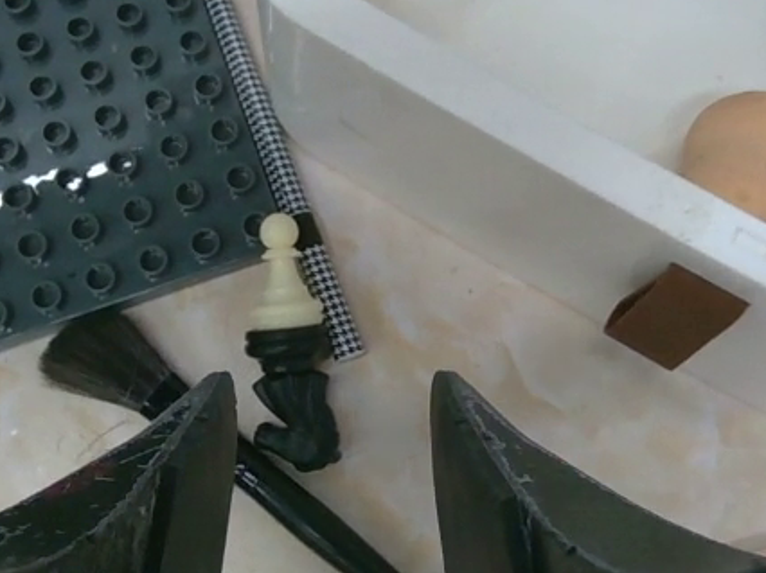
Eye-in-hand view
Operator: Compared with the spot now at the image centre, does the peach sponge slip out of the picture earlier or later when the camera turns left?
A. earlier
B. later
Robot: A
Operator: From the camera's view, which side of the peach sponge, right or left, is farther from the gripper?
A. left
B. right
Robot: B
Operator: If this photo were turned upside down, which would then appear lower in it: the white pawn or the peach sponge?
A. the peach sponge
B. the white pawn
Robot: A
